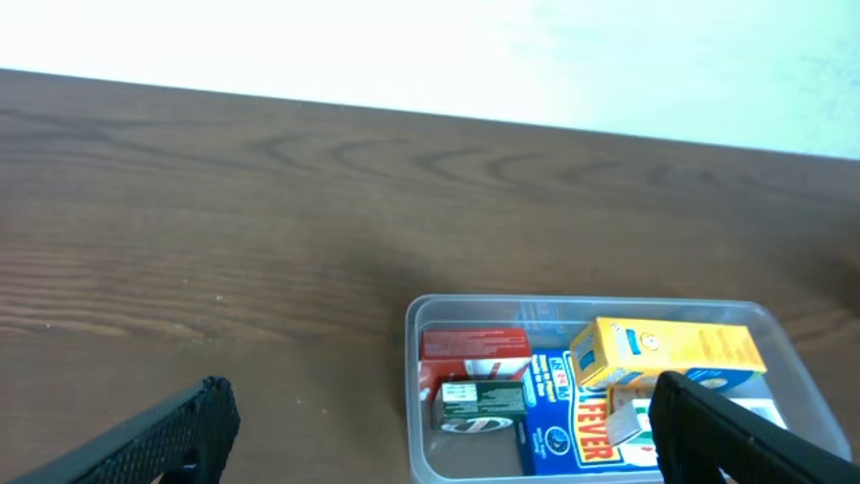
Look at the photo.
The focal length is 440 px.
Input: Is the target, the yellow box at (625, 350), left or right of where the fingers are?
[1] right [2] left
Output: [1] right
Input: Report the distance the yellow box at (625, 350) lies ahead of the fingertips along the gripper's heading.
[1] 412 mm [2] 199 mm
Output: [2] 199 mm
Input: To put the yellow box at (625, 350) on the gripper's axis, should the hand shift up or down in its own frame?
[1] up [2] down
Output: [2] down
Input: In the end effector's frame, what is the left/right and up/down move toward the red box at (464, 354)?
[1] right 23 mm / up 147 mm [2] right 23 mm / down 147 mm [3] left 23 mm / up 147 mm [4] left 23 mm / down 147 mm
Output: [2] right 23 mm / down 147 mm
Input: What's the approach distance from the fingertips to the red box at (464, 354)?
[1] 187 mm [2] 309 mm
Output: [1] 187 mm
